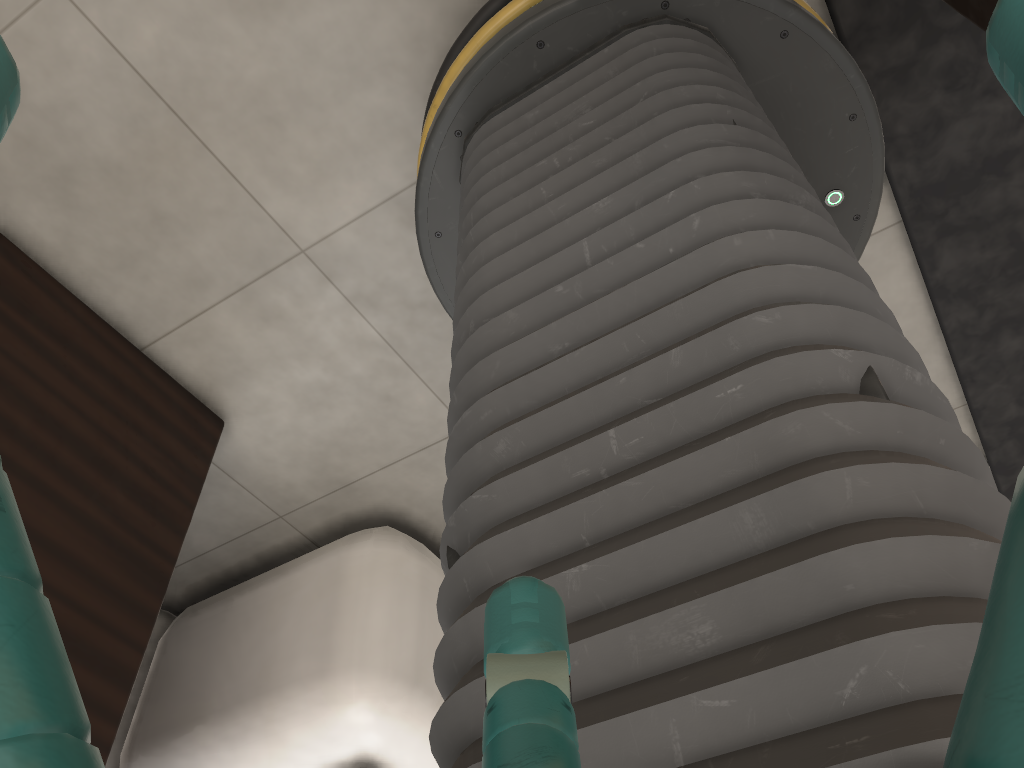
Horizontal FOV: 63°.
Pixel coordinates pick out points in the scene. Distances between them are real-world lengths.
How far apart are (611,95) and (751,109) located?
13.1 cm

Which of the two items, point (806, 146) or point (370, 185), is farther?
point (370, 185)

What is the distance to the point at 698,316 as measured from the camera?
0.48m

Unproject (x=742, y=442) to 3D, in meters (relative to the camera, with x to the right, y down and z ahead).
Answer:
(0.110, 0.028, 0.394)

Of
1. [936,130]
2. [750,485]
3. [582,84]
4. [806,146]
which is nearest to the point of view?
[750,485]

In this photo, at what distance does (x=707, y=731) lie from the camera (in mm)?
316

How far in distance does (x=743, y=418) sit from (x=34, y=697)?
391 millimetres

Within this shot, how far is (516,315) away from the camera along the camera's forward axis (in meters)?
0.58

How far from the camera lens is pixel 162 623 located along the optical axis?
181.3cm

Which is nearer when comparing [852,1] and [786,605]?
[786,605]

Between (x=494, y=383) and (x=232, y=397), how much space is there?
1028 mm

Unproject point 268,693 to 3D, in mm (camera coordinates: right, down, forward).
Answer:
(-418, 531, 1422)

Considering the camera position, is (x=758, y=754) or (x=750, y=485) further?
(x=750, y=485)

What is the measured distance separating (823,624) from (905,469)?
0.08 m

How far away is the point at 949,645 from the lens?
292mm

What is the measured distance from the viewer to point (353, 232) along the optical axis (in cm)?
125.4

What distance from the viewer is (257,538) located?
5.637ft

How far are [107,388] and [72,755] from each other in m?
1.37

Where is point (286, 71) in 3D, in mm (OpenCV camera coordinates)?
(-298, -413, 1095)

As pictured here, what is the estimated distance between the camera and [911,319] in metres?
1.39

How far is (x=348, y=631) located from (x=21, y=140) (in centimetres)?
90.7

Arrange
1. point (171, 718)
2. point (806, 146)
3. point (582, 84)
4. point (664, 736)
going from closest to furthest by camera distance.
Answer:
1. point (664, 736)
2. point (582, 84)
3. point (806, 146)
4. point (171, 718)

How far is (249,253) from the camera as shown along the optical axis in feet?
4.18
